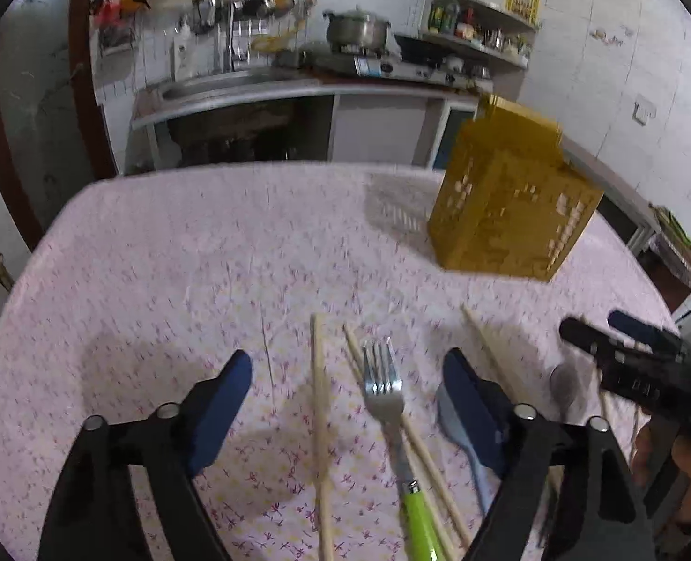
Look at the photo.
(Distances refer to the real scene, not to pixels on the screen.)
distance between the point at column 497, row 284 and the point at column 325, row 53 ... 1102 mm
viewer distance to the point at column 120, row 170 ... 922 mm
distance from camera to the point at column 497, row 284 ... 264 mm
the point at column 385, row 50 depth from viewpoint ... 1204 mm
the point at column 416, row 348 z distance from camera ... 208 mm
